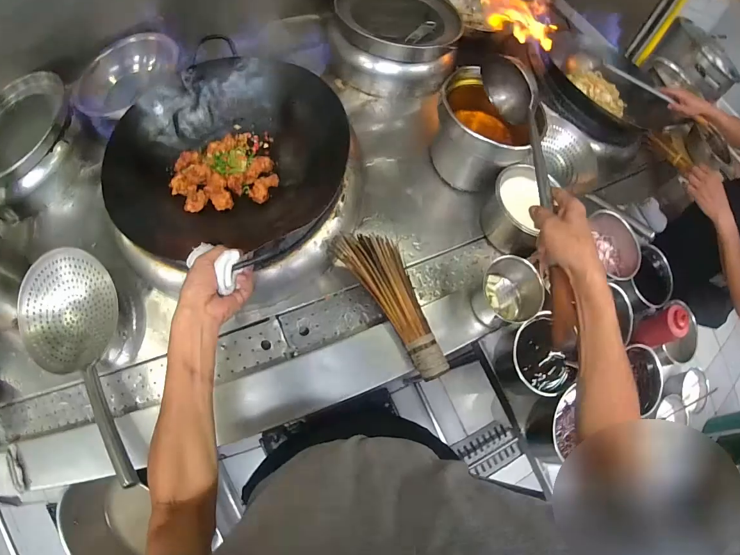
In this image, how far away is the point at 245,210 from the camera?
681 mm

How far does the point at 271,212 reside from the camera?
2.168 feet

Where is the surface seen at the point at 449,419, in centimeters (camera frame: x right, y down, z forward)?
(28.1, 51.2, 133.9)

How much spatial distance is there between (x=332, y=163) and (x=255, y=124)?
0.731 ft

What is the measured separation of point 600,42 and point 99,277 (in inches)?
61.47

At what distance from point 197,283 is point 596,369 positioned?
1.606ft

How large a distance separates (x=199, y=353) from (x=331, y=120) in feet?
1.417

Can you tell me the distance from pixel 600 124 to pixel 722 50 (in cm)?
86.2

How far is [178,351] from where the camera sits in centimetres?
42.6

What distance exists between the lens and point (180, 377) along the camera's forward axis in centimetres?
41.4

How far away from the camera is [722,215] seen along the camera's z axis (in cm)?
59.5

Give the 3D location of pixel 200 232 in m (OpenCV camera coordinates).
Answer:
(-0.339, -0.085, 0.738)

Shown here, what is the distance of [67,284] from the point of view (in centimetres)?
59.2

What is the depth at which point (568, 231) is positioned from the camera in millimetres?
421

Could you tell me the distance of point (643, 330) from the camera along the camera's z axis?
74.2 centimetres

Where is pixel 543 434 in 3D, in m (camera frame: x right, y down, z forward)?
(0.336, 0.316, 0.682)

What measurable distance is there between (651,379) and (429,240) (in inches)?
22.76

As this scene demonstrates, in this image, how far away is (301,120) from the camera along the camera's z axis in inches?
25.15
